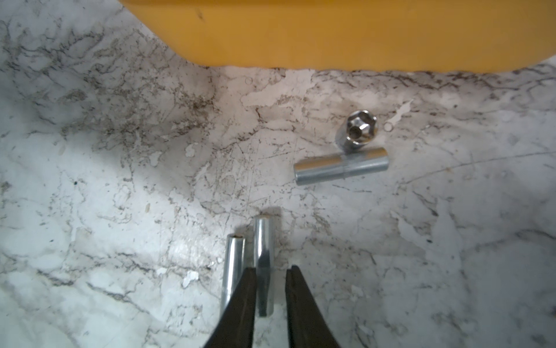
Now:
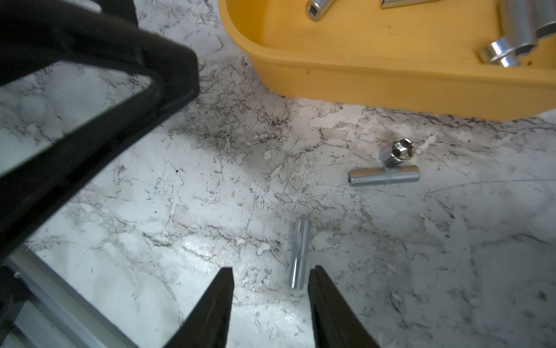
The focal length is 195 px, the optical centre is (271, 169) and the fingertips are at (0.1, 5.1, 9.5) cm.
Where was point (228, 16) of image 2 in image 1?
out of view
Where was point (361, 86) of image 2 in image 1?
[290, 31]
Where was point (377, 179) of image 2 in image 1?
[330, 171]
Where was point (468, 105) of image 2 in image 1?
[452, 49]
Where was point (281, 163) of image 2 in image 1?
[208, 160]
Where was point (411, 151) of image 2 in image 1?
[373, 127]
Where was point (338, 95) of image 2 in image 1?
[270, 54]
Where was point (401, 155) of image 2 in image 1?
[361, 135]
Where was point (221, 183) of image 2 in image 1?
[132, 195]
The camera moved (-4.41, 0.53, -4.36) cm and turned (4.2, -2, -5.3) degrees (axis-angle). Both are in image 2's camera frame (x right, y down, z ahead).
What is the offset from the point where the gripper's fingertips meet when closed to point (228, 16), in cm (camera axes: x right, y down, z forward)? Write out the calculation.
Same point in image 1: out of view, so can't triangulate
Estimated depth ≈ 12.2 cm
Right of the camera ≈ -2.7 cm
Down from the camera ≈ -9.0 cm
From the fingertips = (right, down, depth) - fingertips = (-2.7, -9.0, 12.2) - (0.1, 5.1, 9.5) = (-2.8, -14.1, 2.7) cm
Is that point where the fingertips would close? no
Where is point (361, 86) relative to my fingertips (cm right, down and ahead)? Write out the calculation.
Same point in image 1: (290, 31)
Lens distortion: small
With the camera's turn undone = (290, 31) rotated by (-4.2, 2, 5.3) degrees = (307, 53)
Shift in x = 307 - 361 = -54 px
Pixels from centre = 307 - 271 = 36 px
Depth = (focal length × move right - pixels from centre × move ahead) / shift = (195 × (-4.41) - 36 × (-4.36)) / (-54) = (-859.95 - (-156.96)) / (-54) = -702.99 / (-54) = 13.0 cm
Right of the camera ≈ 6.0 cm
Down from the camera ≈ -5.2 cm
From the fingertips = (right, down, depth) - fingertips = (6.0, -5.2, 13.0) - (0.1, 5.1, 9.5) = (5.9, -10.3, 3.5) cm
Is that point where the fingertips would close? no
